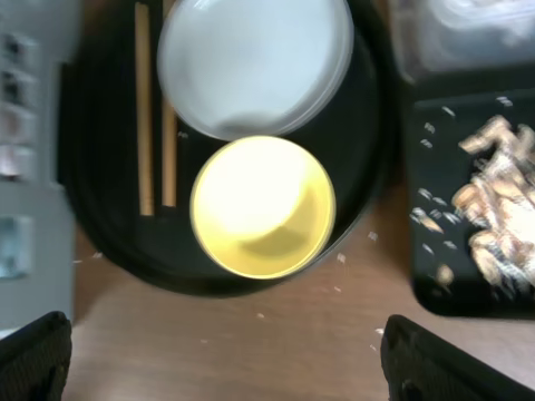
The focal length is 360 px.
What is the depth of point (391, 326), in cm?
9.0
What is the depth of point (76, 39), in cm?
44.1
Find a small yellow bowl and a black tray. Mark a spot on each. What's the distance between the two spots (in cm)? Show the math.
Small yellow bowl: pixel (263, 202), depth ≈ 35.1 cm
Black tray: pixel (347, 137), depth ≈ 33.2 cm
Offset in the image plane ≈ 9.6 cm
Depth offset = 35.1 - 33.2 = 1.9 cm
Straight-line distance = √(offset in the image plane² + depth offset²) = √(9.6² + 1.9²) = 9.8 cm
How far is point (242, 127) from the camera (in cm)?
36.5
